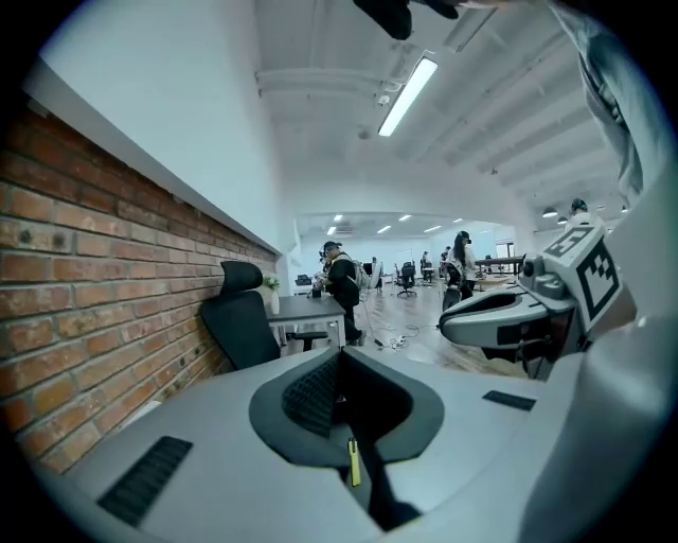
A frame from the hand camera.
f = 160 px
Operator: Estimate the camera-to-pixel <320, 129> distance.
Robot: roughly 203 cm
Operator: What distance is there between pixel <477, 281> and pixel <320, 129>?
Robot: roughly 339 cm
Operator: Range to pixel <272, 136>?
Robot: roughly 182 cm
